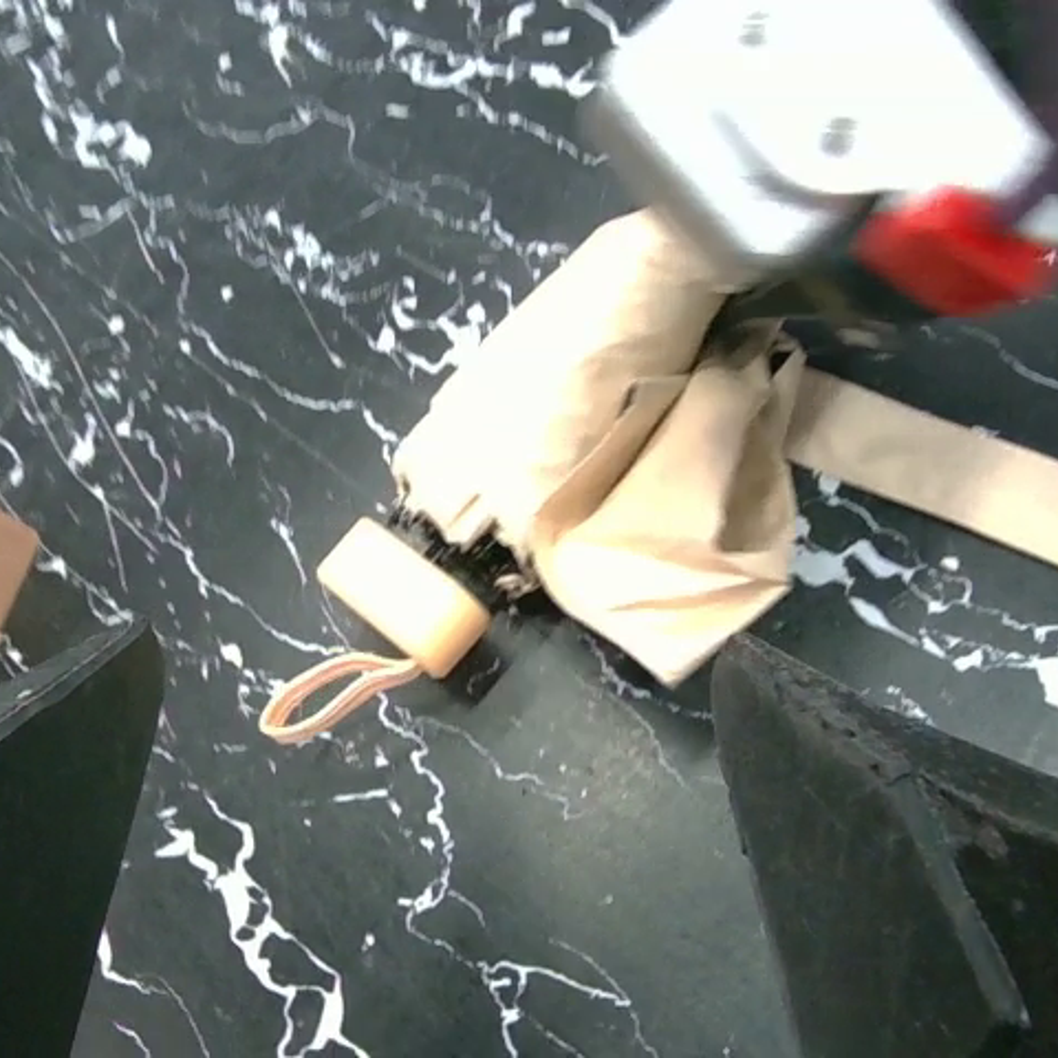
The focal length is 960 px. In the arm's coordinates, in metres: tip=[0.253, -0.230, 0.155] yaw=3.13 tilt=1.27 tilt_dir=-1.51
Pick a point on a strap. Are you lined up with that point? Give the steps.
Strap: pixel (380, 673)
Spot straight below the gripper: (546, 776)
Error right in the image: about -0.050 m
Error up in the image: about 0.032 m
Image right, in the arm's axes = (cos(yaw), sin(yaw)) = (cos(3.13), sin(3.13)) = (-1.000, 0.012)
Image up, in the arm's axes = (-sin(yaw), cos(yaw)) = (-0.012, -1.000)
Move = error right * image right + error up * image up = -0.050 * (-1.000, 0.012) + 0.032 * (-0.012, -1.000) = (0.050, -0.033) m
Goal = tip + move = (0.253, -0.230) + (0.050, -0.033) = (0.303, -0.263) m
Length of the move = sqrt(0.050^2 + (-0.033)^2) = 0.060 m
Lined up (within 0.02 m)? 0.060 >= 0.02, so no
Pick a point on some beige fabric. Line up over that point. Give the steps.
Beige fabric: pixel (600, 446)
Spot straight below the gripper: (546, 776)
Error right in the image: about 0.024 m
Error up in the image: about 0.078 m
Image right, in the arm's axes = (cos(yaw), sin(yaw)) = (cos(3.13), sin(3.13)) = (-1.000, 0.012)
Image up, in the arm's axes = (-sin(yaw), cos(yaw)) = (-0.012, -1.000)
Move = error right * image right + error up * image up = 0.024 * (-1.000, 0.012) + 0.078 * (-0.012, -1.000) = (-0.025, -0.078) m
Goal = tip + move = (0.253, -0.230) + (-0.025, -0.078) = (0.228, -0.308) m
Length of the move = sqrt((-0.025)^2 + (-0.078)^2) = 0.082 m
Lined up before the move (within 0.02 m)? 0.082 >= 0.02, so no
